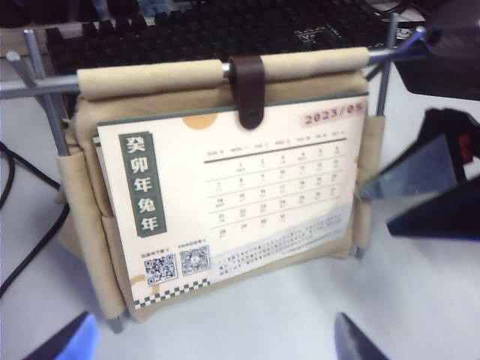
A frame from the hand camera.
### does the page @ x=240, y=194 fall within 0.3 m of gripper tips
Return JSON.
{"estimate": true}

